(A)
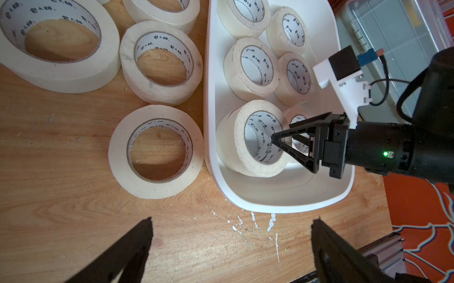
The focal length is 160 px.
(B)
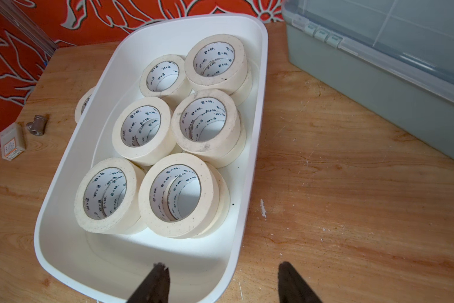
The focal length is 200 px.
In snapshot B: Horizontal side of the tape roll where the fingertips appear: right
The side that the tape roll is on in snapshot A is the left.
